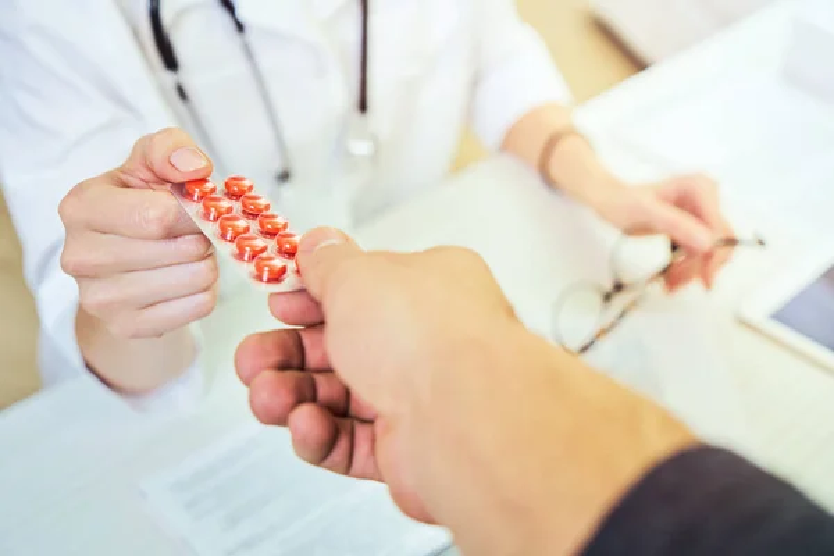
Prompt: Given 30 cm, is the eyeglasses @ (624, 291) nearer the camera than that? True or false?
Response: False

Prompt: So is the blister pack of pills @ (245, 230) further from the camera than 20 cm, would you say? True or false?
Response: True

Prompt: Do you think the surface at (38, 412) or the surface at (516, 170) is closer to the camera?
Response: The surface at (38, 412)

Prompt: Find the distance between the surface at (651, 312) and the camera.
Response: 57.1 cm

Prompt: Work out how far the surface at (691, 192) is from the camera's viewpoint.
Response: 59.2 cm

